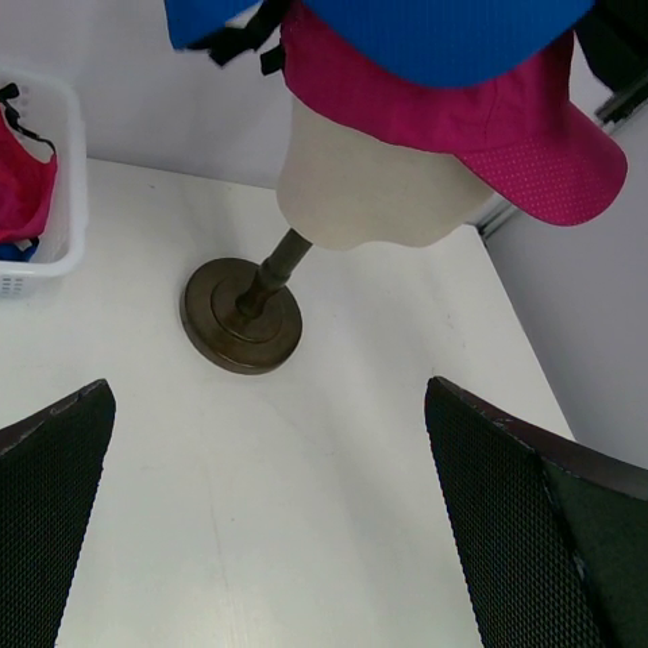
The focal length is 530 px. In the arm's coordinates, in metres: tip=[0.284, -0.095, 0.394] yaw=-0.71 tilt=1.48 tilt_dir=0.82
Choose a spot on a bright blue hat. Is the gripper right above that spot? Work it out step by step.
Bright blue hat: pixel (438, 43)
Where the gripper would land: (80, 583)
Offset right in the picture ~ 0.094 m
Offset up in the picture ~ 0.226 m
Picture right, in the arm's axes = (cos(yaw), sin(yaw)) = (cos(-0.71), sin(-0.71)) = (0.758, -0.652)
Picture up, in the arm's axes = (-sin(yaw), cos(yaw)) = (0.652, 0.758)
Move = offset right * picture right + offset up * picture up = 0.094 * (0.758, -0.652) + 0.226 * (0.652, 0.758) = (0.219, 0.110) m
Goal = tip + move = (0.284, -0.095) + (0.219, 0.110) = (0.503, 0.015) m
Distance to move = sqrt(0.219**2 + 0.110**2) = 0.245 m
Lined up (within 0.02 m)? 0.245 >= 0.02, so no
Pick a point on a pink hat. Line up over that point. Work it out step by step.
Pink hat: pixel (513, 127)
Where the gripper would land: (80, 583)
Offset right in the picture ~ 0.172 m
Offset up in the picture ~ 0.226 m
Picture right, in the arm's axes = (cos(yaw), sin(yaw)) = (cos(-0.71), sin(-0.71)) = (0.758, -0.652)
Picture up, in the arm's axes = (-sin(yaw), cos(yaw)) = (0.652, 0.758)
Move = offset right * picture right + offset up * picture up = 0.172 * (0.758, -0.652) + 0.226 * (0.652, 0.758) = (0.278, 0.059) m
Goal = tip + move = (0.284, -0.095) + (0.278, 0.059) = (0.562, -0.036) m
Distance to move = sqrt(0.278**2 + 0.059**2) = 0.284 m
Lined up before moving (within 0.02 m)? 0.284 >= 0.02, so no
